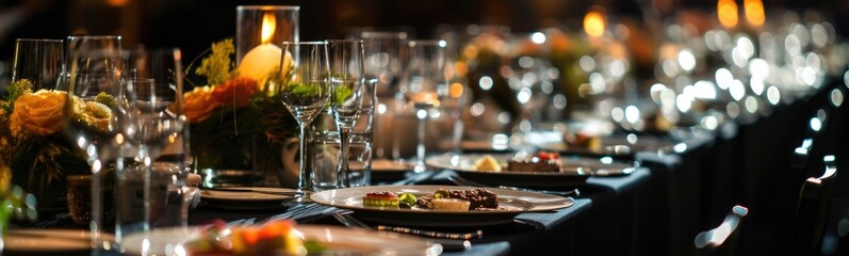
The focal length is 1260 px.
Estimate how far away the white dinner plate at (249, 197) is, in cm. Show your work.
Opposite edges: (200, 197), (297, 197)
Actual size ≈ 16.6 cm
Size in pixels = 297 − 200 = 97 px
Distance = focal length × actual size ÷ size in pixels = 1260 × 16.6 ÷ 97 = 215.6 cm
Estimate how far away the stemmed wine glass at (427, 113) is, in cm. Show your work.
Opposite edges: (423, 40), (423, 170)
Actual size ≈ 32.2 cm
Size in pixels = 170 − 40 = 130 px
Distance = focal length × actual size ÷ size in pixels = 1260 × 32.2 ÷ 130 = 312.1 cm
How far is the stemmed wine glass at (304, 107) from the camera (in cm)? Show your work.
Opposite edges: (304, 41), (304, 190)
Actual size ≈ 26.7 cm
Size in pixels = 190 − 41 = 149 px
Distance = focal length × actual size ÷ size in pixels = 1260 × 26.7 ÷ 149 = 225.8 cm
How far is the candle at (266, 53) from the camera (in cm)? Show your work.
Opposite edges: (262, 5), (262, 89)
Actual size ≈ 17.2 cm
Size in pixels = 89 − 5 = 84 px
Distance = focal length × actual size ÷ size in pixels = 1260 × 17.2 ÷ 84 = 258.0 cm
